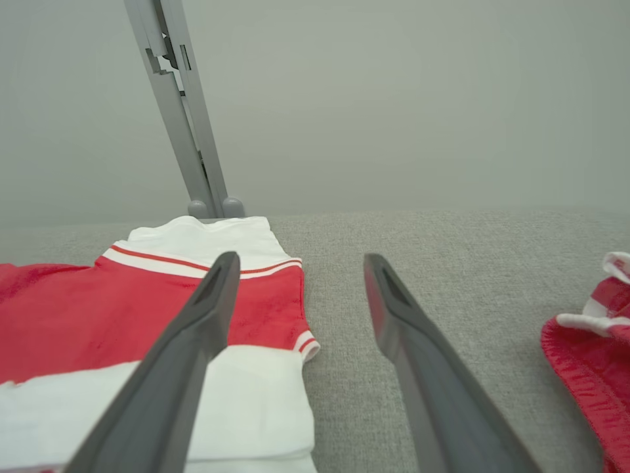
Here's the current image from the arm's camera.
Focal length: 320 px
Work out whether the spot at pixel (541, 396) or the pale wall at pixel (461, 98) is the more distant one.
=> Farther: the pale wall at pixel (461, 98)
